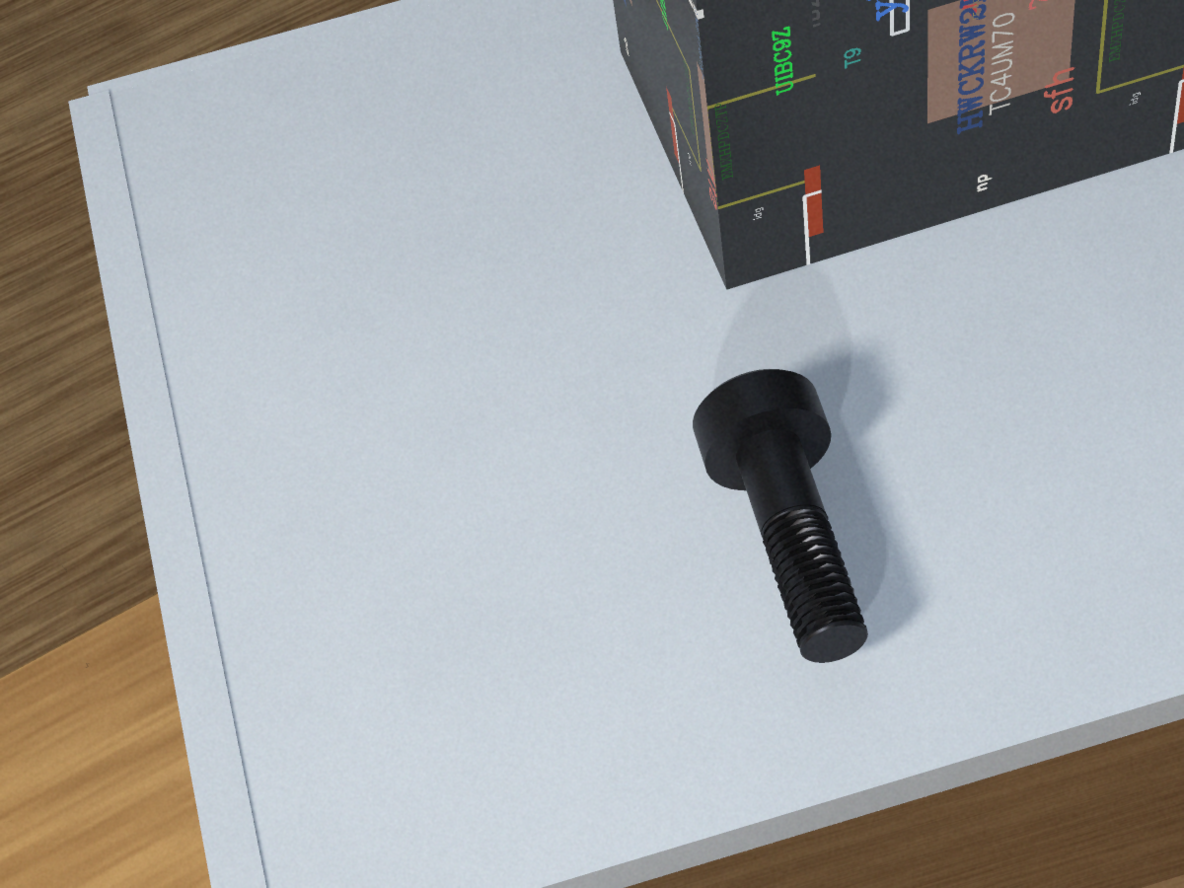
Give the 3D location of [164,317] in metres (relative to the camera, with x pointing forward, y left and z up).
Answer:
(0.443, 0.084, 0.025)

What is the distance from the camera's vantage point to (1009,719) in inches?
14.58

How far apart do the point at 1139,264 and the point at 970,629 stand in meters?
0.086

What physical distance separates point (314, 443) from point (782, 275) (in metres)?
0.094

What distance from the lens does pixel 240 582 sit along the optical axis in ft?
1.325

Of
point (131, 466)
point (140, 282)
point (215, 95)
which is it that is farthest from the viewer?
point (131, 466)

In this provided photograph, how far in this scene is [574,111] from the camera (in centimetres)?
46.3

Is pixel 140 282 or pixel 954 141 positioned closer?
pixel 954 141

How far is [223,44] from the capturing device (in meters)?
2.279

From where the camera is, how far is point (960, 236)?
1.416 feet

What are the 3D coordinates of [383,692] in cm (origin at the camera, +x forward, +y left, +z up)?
(38.7, 3.6, -4.3)

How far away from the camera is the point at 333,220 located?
453mm

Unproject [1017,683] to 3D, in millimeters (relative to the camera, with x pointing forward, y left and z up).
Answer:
(374, -71, -40)

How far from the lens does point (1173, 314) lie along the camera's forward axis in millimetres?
415

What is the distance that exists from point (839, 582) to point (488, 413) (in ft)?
0.271

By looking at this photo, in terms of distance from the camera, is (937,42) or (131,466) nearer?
(937,42)

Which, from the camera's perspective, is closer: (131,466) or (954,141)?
(954,141)

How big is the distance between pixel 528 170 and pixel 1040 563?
135mm

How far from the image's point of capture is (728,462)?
394mm

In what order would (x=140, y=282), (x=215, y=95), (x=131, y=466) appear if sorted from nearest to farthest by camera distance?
(x=140, y=282) → (x=215, y=95) → (x=131, y=466)

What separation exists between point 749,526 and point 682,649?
0.090 ft

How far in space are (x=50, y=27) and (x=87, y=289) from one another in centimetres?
37.0

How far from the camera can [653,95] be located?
444 mm
